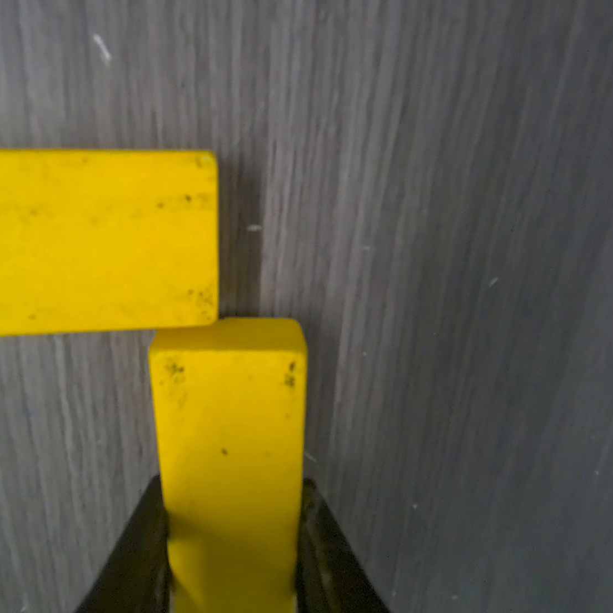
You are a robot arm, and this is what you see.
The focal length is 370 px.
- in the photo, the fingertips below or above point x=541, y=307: below
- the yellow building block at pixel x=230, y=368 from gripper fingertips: 4.5 cm
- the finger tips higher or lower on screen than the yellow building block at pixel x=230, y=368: lower
